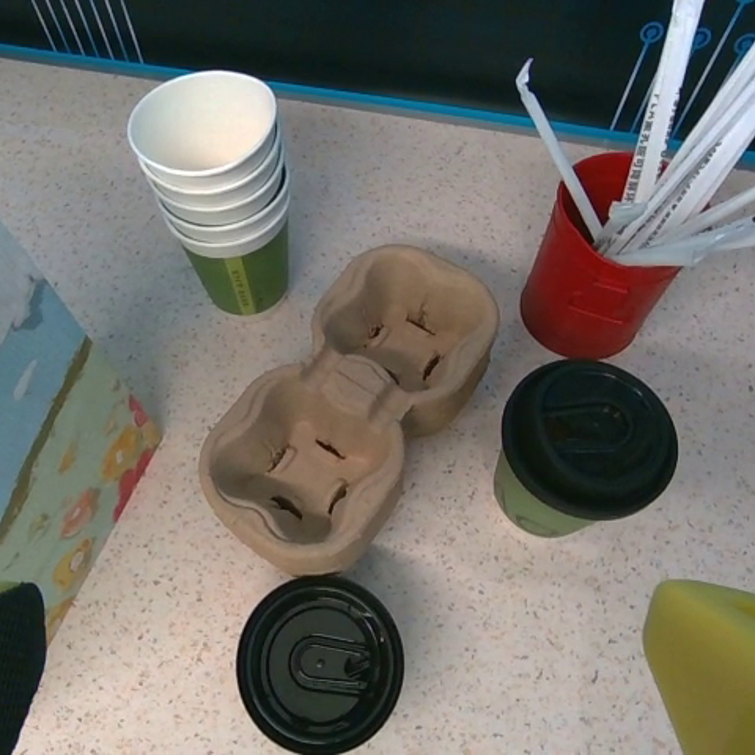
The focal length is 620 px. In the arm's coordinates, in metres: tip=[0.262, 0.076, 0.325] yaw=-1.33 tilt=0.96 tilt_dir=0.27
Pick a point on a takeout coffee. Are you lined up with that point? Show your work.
Takeout coffee: pixel (579, 450)
Where the gripper would land if lowered straight down: (360, 691)
Gap right in the image ~ 0.112 m
Gap up in the image ~ 0.103 m
Image right, in the arm's axes = (cos(yaw), sin(yaw)) = (cos(-1.33), sin(-1.33)) = (0.238, -0.971)
Image up, in the arm's axes = (-sin(yaw), cos(yaw)) = (0.971, 0.238)
Move = gap right * image right + gap up * image up = 0.112 * (0.238, -0.971) + 0.103 * (0.971, 0.238) = (0.127, -0.084) m
Goal = tip + move = (0.262, 0.076) + (0.127, -0.084) = (0.389, -0.008) m
Distance to move = sqrt(0.127**2 + (-0.084)**2) = 0.152 m
Lined up (within 0.02 m)? 0.152 >= 0.02, so no
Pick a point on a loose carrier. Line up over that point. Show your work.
Loose carrier: pixel (343, 425)
Where the gripper would land if lowered straight down: (360, 691)
Gap right in the image ~ -0.006 m
Gap up in the image ~ 0.143 m
Image right, in the arm's axes = (cos(yaw), sin(yaw)) = (cos(-1.33), sin(-1.33)) = (0.238, -0.971)
Image up, in the arm's axes = (-sin(yaw), cos(yaw)) = (0.971, 0.238)
Move = gap right * image right + gap up * image up = -0.006 * (0.238, -0.971) + 0.143 * (0.971, 0.238) = (0.137, 0.040) m
Goal = tip + move = (0.262, 0.076) + (0.137, 0.040) = (0.399, 0.116) m
Distance to move = sqrt(0.137**2 + 0.040**2) = 0.143 m
Lined up before moving (within 0.02 m)? 0.143 >= 0.02, so no
